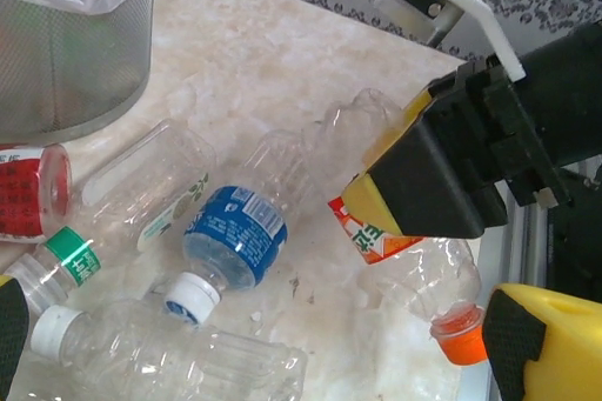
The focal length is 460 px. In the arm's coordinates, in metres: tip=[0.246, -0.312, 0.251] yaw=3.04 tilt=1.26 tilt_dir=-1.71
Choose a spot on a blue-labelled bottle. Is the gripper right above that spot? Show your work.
Blue-labelled bottle: at (236, 236)
Going straight down, the gripper lands: below the image
Offset right in the image ≈ 0.011 m
Offset up in the image ≈ 0.127 m
Image right, in the arm's axes = (cos(yaw), sin(yaw)) = (cos(3.04), sin(3.04)) = (-0.995, 0.101)
Image up, in the arm's axes = (-sin(yaw), cos(yaw)) = (-0.101, -0.995)
Move = offset right × image right + offset up × image up = 0.011 × (-0.995, 0.101) + 0.127 × (-0.101, -0.995) = (-0.024, -0.125) m
New position = tip + move = (0.246, -0.312) + (-0.024, -0.125) = (0.222, -0.437) m
Distance to move = √((-0.024)² + (-0.125)²) = 0.127 m
Lined up (within 0.02 m)? 0.127 ≥ 0.02, so no
